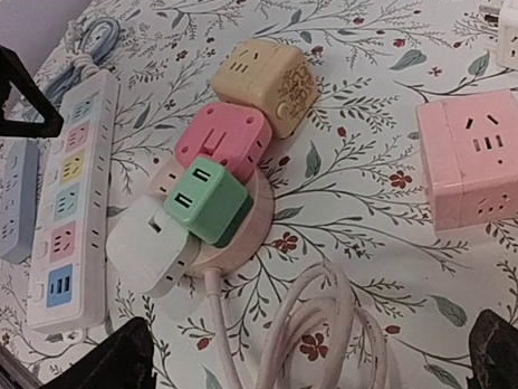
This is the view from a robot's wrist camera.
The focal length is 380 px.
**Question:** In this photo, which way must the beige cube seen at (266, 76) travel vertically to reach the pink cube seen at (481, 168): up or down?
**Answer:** Down.

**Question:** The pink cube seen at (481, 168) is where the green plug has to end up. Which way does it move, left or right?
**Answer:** Right.

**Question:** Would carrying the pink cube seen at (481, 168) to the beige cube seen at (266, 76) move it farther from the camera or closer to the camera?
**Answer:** Farther.

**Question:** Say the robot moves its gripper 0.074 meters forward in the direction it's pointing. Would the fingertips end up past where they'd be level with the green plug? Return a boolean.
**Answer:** False

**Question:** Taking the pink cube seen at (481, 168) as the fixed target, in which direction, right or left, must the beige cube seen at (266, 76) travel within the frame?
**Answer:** Right.

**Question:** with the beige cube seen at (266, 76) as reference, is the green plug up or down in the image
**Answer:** Down.

